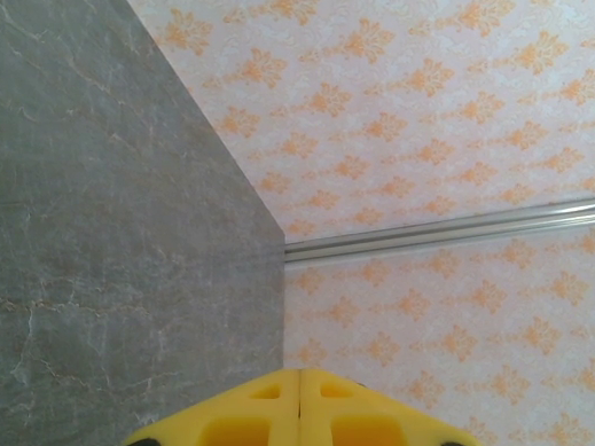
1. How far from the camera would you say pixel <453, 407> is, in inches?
~26.6 inches
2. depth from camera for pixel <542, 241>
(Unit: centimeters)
~75.9 centimeters
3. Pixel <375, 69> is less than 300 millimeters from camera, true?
no
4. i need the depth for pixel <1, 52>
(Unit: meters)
~0.292 meters
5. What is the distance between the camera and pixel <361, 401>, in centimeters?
~7.6 centimeters
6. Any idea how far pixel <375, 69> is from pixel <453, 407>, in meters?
~0.501 meters
